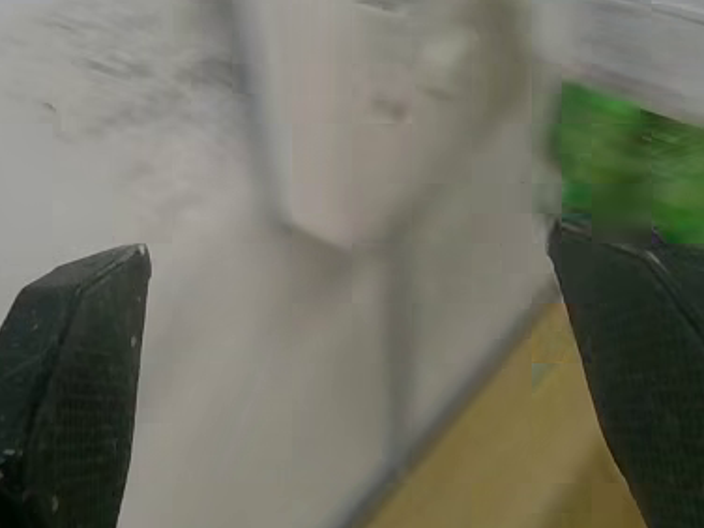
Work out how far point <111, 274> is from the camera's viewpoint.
8.6cm
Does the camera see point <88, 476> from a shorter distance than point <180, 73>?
Yes
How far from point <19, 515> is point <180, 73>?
12.8cm
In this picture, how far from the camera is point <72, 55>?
14.8cm
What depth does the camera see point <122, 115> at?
16.4cm
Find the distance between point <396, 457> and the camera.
26.6cm
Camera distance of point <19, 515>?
6.0cm
